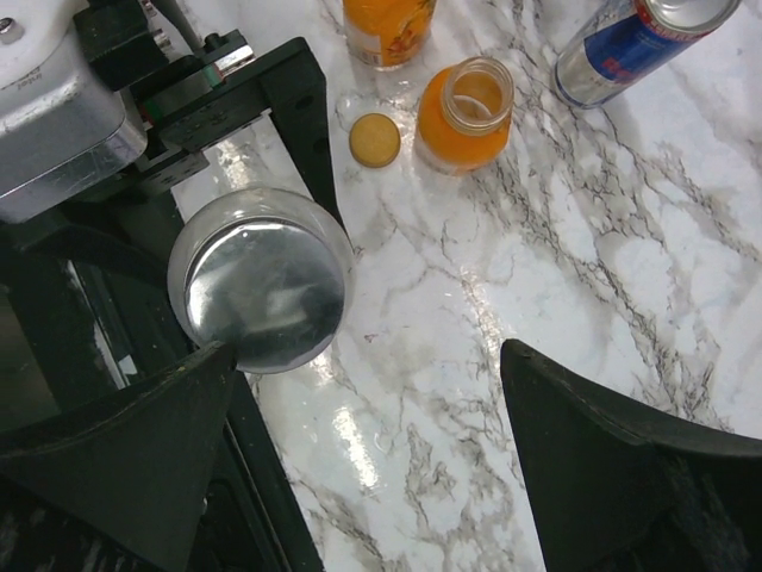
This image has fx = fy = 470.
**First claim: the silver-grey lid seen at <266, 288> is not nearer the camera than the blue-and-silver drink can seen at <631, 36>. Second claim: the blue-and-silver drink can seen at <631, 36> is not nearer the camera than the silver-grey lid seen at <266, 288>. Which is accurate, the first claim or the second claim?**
the second claim

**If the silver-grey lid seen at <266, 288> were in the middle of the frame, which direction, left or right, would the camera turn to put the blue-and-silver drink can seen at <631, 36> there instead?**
right

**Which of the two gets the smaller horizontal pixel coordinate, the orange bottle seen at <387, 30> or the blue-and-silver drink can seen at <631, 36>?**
the orange bottle

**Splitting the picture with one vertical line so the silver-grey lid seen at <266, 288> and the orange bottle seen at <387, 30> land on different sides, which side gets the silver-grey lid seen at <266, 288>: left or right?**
left

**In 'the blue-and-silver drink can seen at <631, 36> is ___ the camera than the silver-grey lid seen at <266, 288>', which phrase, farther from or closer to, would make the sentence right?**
farther from

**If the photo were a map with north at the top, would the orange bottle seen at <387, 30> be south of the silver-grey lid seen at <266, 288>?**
no

